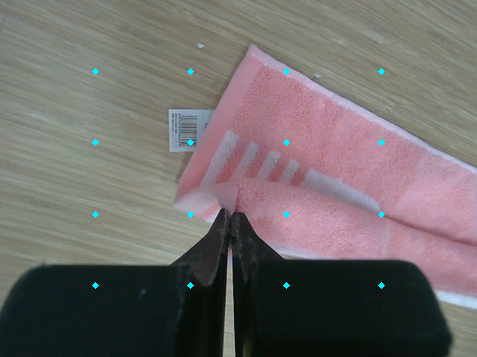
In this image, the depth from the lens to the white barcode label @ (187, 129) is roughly 0.206m.
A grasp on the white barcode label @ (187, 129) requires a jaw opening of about 0.025m.
